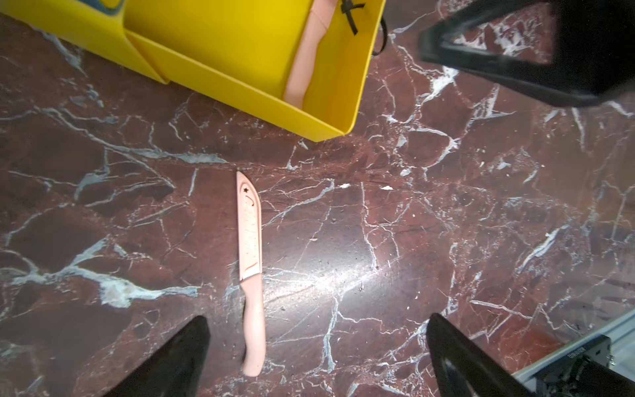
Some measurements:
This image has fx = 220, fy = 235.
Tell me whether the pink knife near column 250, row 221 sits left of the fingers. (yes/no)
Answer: yes
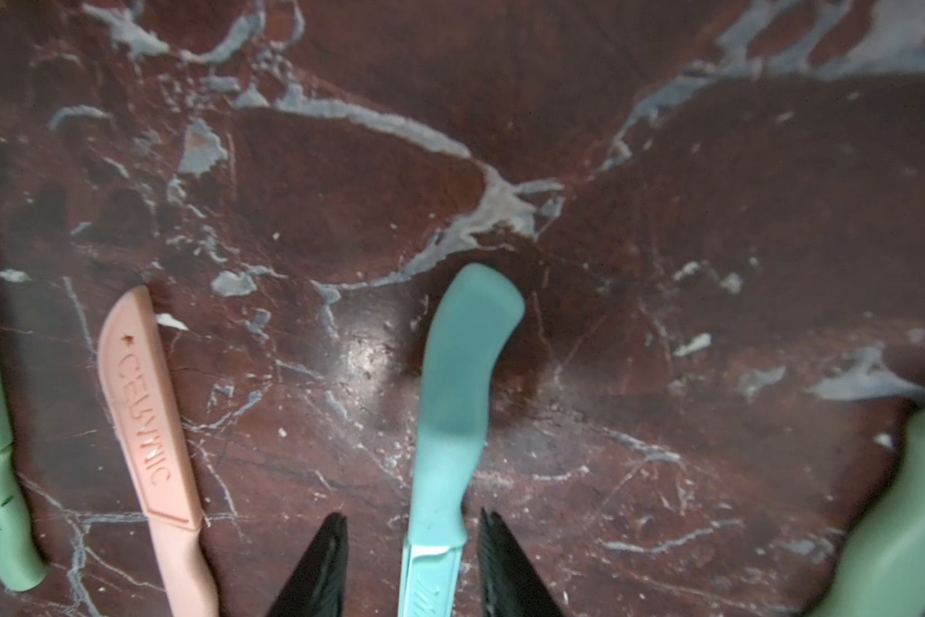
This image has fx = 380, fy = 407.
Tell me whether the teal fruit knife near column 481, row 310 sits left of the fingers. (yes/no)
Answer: no
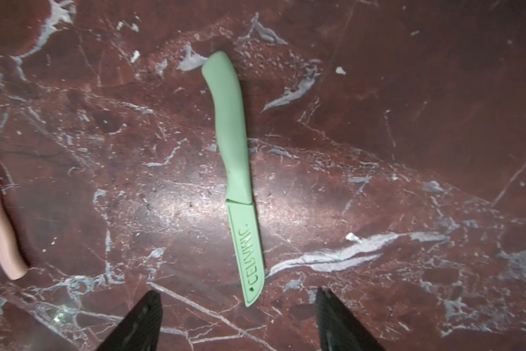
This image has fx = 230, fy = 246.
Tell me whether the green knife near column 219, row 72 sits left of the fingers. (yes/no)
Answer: yes
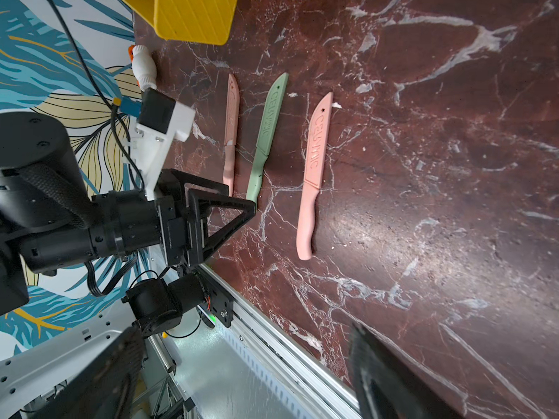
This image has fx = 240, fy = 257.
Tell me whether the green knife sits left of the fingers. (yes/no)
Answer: no
